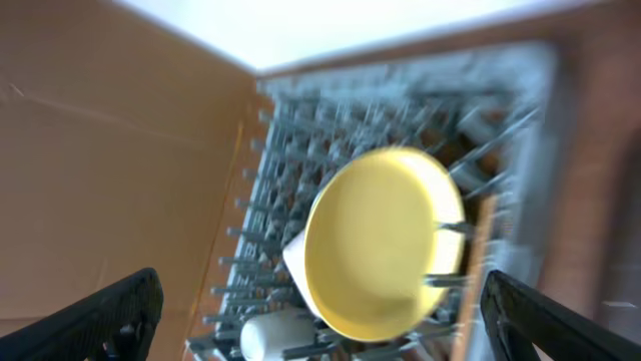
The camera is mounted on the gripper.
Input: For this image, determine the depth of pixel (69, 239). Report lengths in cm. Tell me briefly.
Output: That's 63.0cm.
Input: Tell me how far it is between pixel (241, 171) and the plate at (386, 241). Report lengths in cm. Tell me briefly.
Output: 46.7cm
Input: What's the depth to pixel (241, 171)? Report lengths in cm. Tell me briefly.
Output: The camera is 78.0cm from pixel (241, 171).
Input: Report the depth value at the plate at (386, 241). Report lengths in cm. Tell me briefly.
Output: 40.9cm from the camera.
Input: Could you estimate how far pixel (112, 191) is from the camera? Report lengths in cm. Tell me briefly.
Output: Approximately 66.6cm.
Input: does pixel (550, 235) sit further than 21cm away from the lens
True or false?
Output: true
